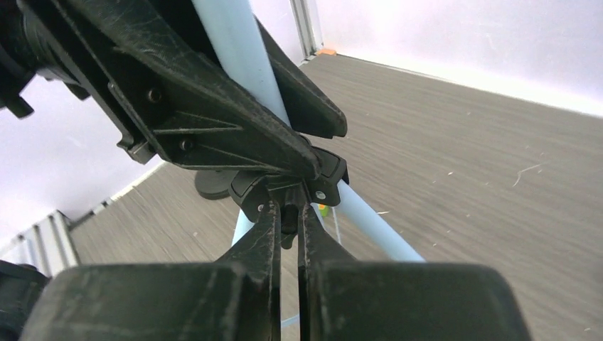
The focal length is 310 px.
how much behind the surface at <65, 21> is the surface at <516, 83>
A rough figure will do.
0.41 meters
From the surface at <395, 166>, how far is the surface at <148, 163>? A rough figure will do.
0.53 meters
Please report the distance between the lens and the surface at <77, 190>. A rough figure will do.
0.63 meters
Tell which is farther away: the surface at <481, 144> or the surface at <148, 163>.
the surface at <148, 163>
Camera distance of the surface at <395, 166>? A rough figure will do.
0.48 meters
Camera distance of the surface at <45, 116>? A rough figure will do.
0.55 meters
